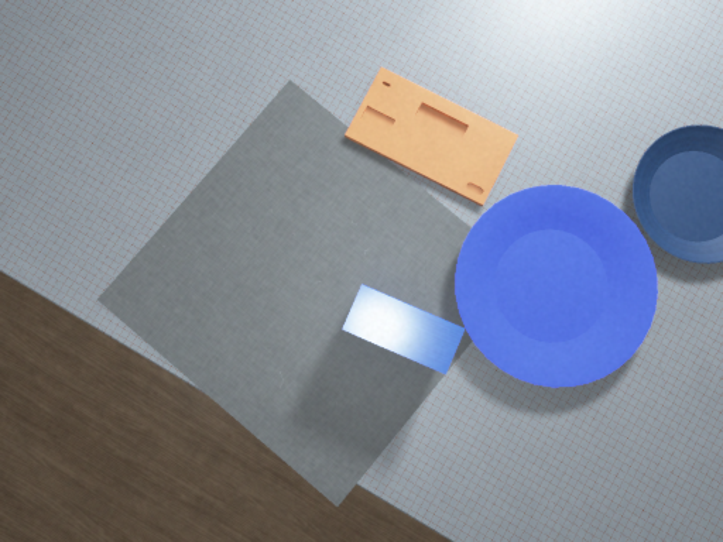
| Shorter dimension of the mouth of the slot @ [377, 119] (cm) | 2 cm |
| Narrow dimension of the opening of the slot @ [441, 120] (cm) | 2 cm |
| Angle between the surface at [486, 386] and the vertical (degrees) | 90 degrees |
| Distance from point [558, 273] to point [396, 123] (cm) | 27 cm |
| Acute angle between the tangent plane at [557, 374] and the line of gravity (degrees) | 66 degrees |
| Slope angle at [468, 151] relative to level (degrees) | 0 degrees |
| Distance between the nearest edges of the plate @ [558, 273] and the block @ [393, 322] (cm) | 1 cm |
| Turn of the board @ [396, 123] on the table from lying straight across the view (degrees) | 27 degrees |
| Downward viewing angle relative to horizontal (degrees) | 85 degrees |
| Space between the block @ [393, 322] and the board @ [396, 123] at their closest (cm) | 15 cm |
